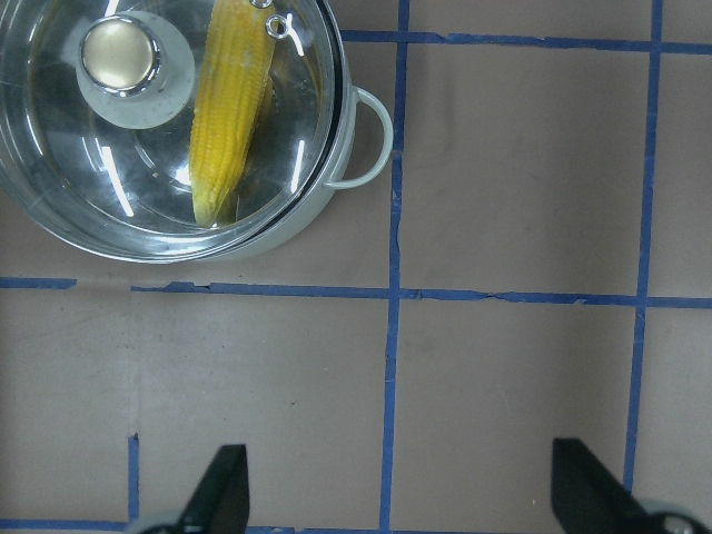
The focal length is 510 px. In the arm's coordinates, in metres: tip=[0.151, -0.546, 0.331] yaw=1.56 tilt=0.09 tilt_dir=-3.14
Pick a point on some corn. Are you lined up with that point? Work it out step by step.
Corn: at (238, 47)
Going straight down, the gripper lands at: (373, 325)
Gap right in the image ≈ -0.099 m
Gap up in the image ≈ 0.222 m
Image right, in the arm's axes = (cos(yaw), sin(yaw)) = (cos(1.56), sin(1.56)) = (0.011, 1.000)
Image up, in the arm's axes = (-sin(yaw), cos(yaw)) = (-1.000, 0.011)
Move = gap right × image right + gap up × image up = -0.099 × (0.011, 1.000) + 0.222 × (-1.000, 0.011) = (-0.223, -0.097) m
Target = tip + move = (0.151, -0.546) + (-0.223, -0.097) = (-0.072, -0.643) m
Length of the move = √((-0.223)² + (-0.097)²) = 0.243 m
Lined up (within 0.02 m)? 0.243 ≥ 0.02, so no
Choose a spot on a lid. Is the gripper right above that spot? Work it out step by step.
Lid: at (218, 139)
Going straight down, the gripper lands at: (373, 325)
Gap right in the image ≈ -0.117 m
Gap up in the image ≈ 0.155 m
Image right, in the arm's axes = (cos(yaw), sin(yaw)) = (cos(1.56), sin(1.56)) = (0.011, 1.000)
Image up, in the arm's axes = (-sin(yaw), cos(yaw)) = (-1.000, 0.011)
Move = gap right × image right + gap up × image up = -0.117 × (0.011, 1.000) + 0.155 × (-1.000, 0.011) = (-0.156, -0.115) m
Target = tip + move = (0.151, -0.546) + (-0.156, -0.115) = (-0.005, -0.661) m
Length of the move = √((-0.156)² + (-0.115)²) = 0.194 m
Lined up (within 0.02 m)? 0.194 ≥ 0.02, so no
